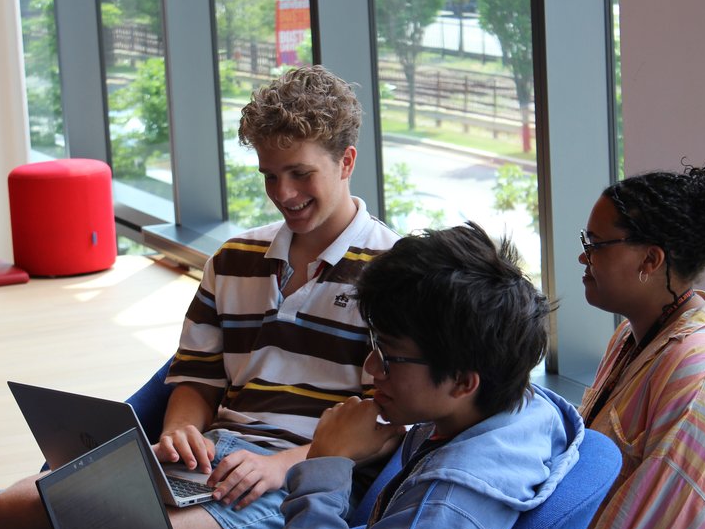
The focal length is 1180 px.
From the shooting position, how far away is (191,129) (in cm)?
749

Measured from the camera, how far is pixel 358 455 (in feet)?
6.90

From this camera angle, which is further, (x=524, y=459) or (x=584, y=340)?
(x=584, y=340)

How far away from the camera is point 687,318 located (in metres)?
2.11

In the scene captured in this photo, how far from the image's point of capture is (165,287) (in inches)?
272

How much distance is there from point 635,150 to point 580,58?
102 centimetres

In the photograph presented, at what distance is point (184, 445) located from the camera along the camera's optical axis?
238cm

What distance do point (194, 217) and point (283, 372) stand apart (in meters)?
5.23

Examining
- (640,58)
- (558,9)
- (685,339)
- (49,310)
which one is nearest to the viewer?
(685,339)

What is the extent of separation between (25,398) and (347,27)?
357 centimetres

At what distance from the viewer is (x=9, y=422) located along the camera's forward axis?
4.73m

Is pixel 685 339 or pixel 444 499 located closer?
pixel 444 499

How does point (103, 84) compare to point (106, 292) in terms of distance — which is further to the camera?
point (103, 84)

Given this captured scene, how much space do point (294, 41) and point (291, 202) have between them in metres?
4.14

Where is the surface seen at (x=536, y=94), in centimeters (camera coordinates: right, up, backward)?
(62, 57, -395)

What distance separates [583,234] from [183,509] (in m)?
0.92

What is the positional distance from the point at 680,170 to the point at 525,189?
5.62 ft

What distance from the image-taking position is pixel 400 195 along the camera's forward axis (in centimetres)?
559

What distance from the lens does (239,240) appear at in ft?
8.90

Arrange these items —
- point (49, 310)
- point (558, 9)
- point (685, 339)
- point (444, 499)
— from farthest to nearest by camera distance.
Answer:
point (49, 310), point (558, 9), point (685, 339), point (444, 499)

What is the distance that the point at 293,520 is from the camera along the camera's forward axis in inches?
66.9

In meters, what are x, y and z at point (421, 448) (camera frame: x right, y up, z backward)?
(0.11, -0.28, -1.80)

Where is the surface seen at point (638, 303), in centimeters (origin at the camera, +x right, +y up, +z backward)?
(53, -7, -219)
